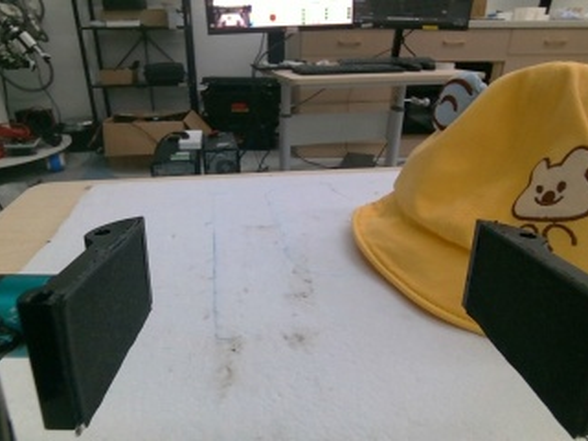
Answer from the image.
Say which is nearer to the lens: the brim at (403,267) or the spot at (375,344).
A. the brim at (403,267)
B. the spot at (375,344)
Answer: B
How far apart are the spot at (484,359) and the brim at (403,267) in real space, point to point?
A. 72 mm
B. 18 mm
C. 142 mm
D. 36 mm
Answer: A
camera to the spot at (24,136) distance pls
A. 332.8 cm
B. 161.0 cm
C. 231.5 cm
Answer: C
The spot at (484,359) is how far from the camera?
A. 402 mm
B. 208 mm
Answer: B
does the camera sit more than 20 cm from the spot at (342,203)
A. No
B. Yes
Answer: B
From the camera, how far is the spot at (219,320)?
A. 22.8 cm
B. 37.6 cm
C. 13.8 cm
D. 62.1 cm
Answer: A
